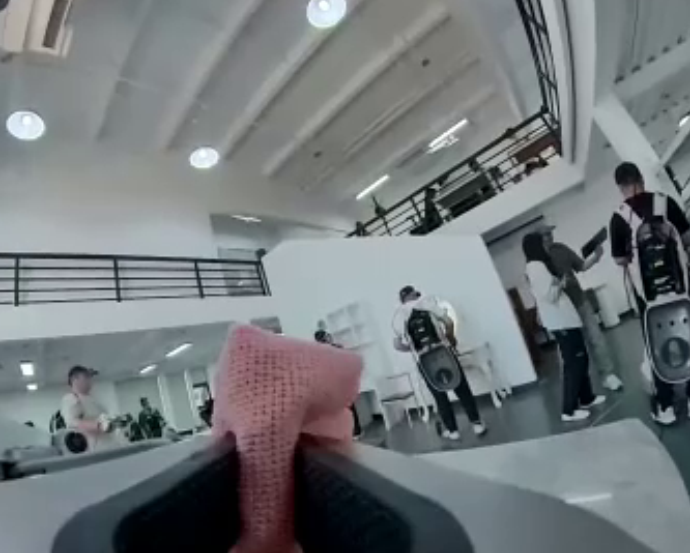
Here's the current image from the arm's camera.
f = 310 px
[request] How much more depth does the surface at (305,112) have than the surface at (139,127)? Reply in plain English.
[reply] Compared with the surface at (139,127), the surface at (305,112) is farther from the lens by 5.5 ft.
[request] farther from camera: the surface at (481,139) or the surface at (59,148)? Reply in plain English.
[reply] Out of the surface at (481,139) and the surface at (59,148), the one further from the camera is the surface at (481,139).
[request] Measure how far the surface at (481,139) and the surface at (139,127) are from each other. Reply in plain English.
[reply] The vector from the surface at (481,139) to the surface at (139,127) has a length of 27.5 ft.
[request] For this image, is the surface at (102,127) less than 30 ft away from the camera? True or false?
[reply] True
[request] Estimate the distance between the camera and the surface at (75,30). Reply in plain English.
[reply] In this image, the depth of the surface at (75,30) is roughly 9.0 ft.
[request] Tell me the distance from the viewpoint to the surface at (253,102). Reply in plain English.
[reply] From where the picture was taken, the surface at (253,102) is about 19.0 ft away.
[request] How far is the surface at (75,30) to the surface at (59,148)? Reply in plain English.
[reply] The estimated distance from the surface at (59,148) to the surface at (75,30) is 7.6 ft.
